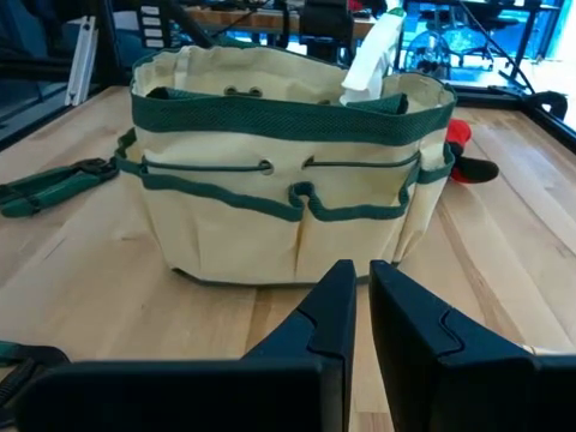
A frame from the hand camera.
Q: Someone named the side of the white-topped spray bottle located at 375,55 that the green-handled pruner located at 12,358 is on and got it wrong. Which side did they name, right or left?
A: right
Q: Is the claim 'the green-handled pruner is not on the left side of the photo' correct?
A: no
Q: If the photo is cropped starting at the lower edge, would the green-handled pruner be removed before the white-topped spray bottle located at 375,55?
A: yes
Q: If this photo were rotated 180 degrees, which would then sit nearer the bottom edge, the white-topped spray bottle located at 375,55 or the green-handled pruner?
A: the white-topped spray bottle
